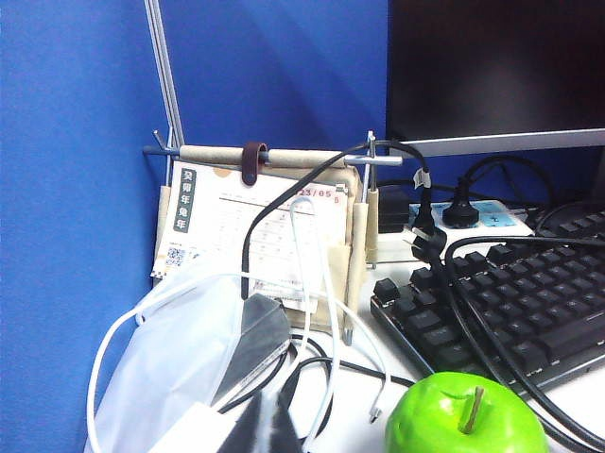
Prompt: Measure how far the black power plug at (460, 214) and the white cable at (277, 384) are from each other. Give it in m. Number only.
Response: 0.281

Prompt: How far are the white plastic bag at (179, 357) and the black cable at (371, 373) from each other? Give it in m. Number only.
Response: 0.143

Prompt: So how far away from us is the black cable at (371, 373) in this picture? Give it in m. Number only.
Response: 0.328

